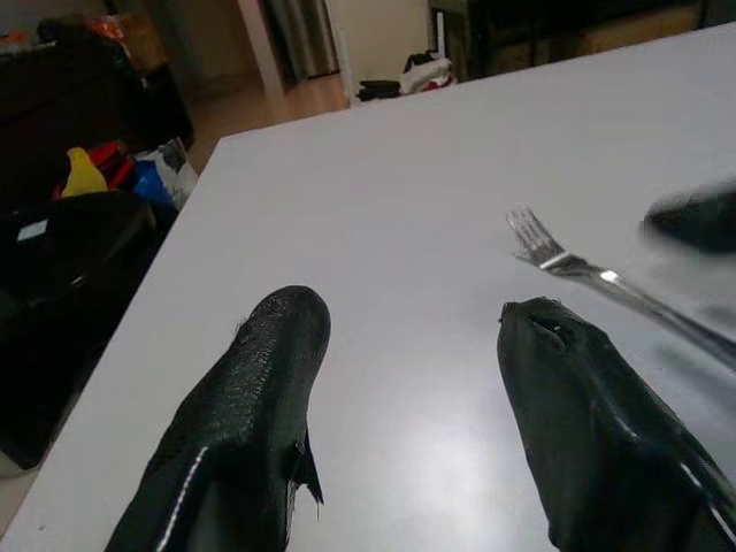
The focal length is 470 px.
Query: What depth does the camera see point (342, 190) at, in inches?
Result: I'd say 18.8 inches.
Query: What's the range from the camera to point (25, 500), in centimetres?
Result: It's roughly 24.0 centimetres from the lens.
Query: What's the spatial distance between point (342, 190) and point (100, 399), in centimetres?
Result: Best guess: 28.5 centimetres.
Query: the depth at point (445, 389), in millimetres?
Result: Maybe 248 millimetres.
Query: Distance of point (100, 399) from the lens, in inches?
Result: Estimated at 11.5 inches.
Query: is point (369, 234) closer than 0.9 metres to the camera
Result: yes
